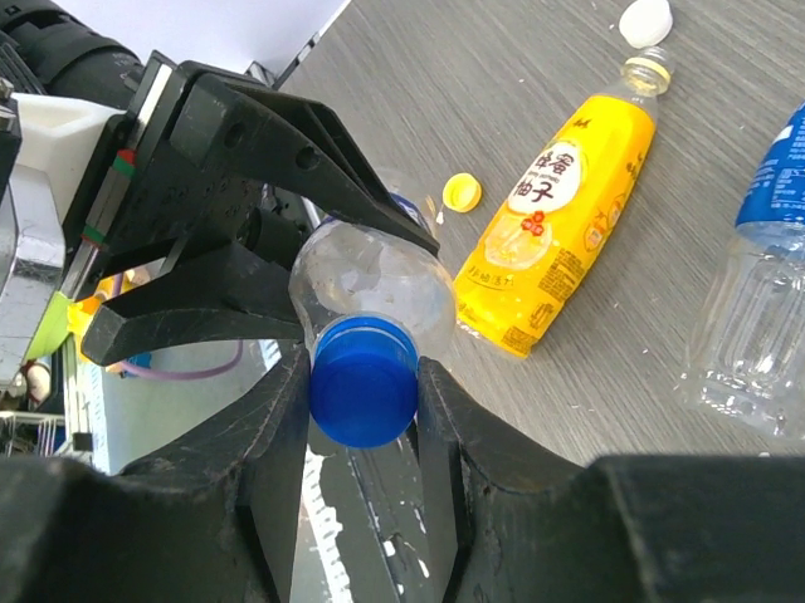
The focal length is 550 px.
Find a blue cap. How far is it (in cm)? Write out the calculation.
Location: (365, 392)
Endpoints: (362, 447), (366, 316)
Span in pixels = √((366 - 362)² + (447 - 316)²) = 131 px
Actual span ≈ 3.6 cm
Distance = focal length × actual span / span in pixels = 550 × 3.6 / 131 = 15.1 cm
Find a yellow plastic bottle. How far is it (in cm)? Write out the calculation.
Location: (542, 239)
Endpoints: (480, 334), (666, 55)
Span in pixels = √((666 - 480)² + (334 - 55)²) = 335 px
Actual span ≈ 21.4 cm
Distance = focal length × actual span / span in pixels = 550 × 21.4 / 335 = 35.1 cm
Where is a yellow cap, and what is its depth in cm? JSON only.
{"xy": [462, 195], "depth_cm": 44.0}
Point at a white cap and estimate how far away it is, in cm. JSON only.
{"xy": [639, 28], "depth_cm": 36.5}
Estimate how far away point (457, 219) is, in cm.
45.0
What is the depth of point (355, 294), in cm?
18.7
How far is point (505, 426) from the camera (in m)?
0.094
